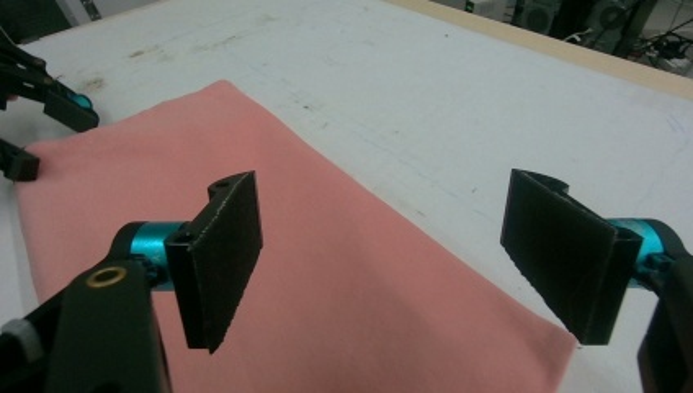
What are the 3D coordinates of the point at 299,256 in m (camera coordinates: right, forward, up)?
(-0.026, 0.198, -0.033)

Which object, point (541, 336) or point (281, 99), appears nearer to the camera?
point (541, 336)

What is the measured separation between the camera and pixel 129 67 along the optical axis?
376 mm

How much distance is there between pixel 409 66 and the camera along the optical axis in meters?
0.34

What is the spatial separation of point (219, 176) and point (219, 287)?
18.5cm

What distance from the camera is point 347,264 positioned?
194mm

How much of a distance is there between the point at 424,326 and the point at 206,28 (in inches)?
16.91

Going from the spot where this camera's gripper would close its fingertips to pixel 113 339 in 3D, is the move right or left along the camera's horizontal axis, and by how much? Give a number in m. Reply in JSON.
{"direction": "left", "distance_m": 0.042}

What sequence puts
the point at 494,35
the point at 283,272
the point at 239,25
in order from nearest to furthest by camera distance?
1. the point at 283,272
2. the point at 494,35
3. the point at 239,25

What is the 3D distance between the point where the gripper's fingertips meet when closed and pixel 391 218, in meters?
0.10

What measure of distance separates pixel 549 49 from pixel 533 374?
1.044 ft

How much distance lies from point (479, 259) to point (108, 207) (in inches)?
9.36

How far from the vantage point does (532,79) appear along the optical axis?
30.5cm

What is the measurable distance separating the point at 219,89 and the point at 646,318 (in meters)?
0.34

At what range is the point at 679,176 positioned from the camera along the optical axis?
22.2cm

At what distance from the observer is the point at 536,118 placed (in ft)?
0.88

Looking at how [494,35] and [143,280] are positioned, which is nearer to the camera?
[143,280]

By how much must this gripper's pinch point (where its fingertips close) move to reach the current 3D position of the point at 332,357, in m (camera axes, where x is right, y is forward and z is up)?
(-0.015, 0.048, -0.067)

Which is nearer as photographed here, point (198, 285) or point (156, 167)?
point (198, 285)

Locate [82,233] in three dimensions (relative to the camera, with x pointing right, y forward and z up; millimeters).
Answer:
(-167, 223, -24)

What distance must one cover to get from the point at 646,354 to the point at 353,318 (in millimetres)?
124

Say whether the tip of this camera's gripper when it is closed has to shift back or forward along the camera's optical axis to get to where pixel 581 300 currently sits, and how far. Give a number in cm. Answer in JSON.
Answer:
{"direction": "back", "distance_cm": 3.5}

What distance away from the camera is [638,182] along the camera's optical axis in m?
0.22

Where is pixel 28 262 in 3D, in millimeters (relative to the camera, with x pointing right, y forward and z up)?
(-190, 211, -40)

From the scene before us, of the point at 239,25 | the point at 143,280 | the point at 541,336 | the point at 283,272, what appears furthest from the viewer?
the point at 239,25

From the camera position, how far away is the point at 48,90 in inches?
10.40

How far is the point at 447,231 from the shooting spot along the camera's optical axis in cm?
20.6
